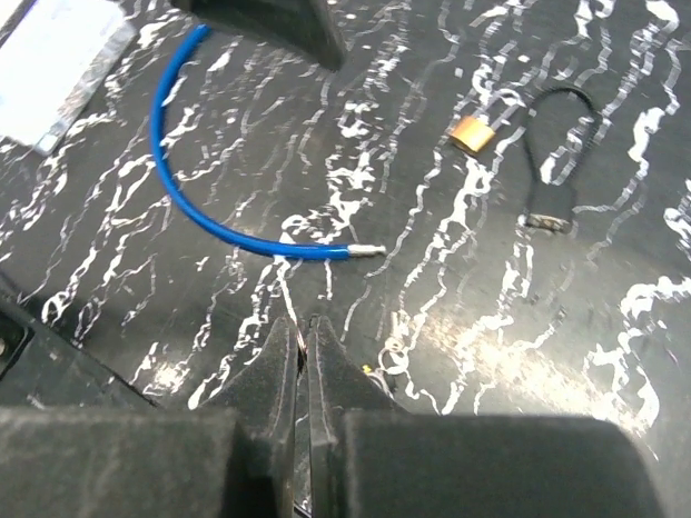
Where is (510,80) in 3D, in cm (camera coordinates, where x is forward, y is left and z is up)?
(46.3, -15.3, 16.7)

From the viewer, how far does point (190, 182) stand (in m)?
0.500

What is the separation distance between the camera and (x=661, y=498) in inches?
13.15

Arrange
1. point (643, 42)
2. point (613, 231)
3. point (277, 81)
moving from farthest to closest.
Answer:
point (277, 81)
point (643, 42)
point (613, 231)

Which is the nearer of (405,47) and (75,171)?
(405,47)

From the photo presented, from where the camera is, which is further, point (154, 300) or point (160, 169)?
point (160, 169)

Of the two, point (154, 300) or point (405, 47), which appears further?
point (405, 47)

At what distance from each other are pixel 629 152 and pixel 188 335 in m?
0.415

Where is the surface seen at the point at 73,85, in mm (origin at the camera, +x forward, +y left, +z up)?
(552, 324, 208)

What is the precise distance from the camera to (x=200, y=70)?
0.550 m

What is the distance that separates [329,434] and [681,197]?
449 mm

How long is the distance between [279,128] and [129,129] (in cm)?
18.8

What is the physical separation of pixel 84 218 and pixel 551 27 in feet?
1.698

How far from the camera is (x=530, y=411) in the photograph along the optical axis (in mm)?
367

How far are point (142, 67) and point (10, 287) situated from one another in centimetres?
30.1

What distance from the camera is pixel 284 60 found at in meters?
0.528

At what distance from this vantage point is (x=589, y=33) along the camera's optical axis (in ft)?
1.517

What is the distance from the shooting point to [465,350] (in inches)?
15.35

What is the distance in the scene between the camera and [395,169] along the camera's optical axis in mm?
456

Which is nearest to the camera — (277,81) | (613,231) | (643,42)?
(613,231)

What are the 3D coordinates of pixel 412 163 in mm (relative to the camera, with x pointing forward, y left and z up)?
(455, -61, 88)

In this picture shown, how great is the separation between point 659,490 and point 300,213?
0.346 meters

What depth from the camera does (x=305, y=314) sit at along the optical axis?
0.427 meters
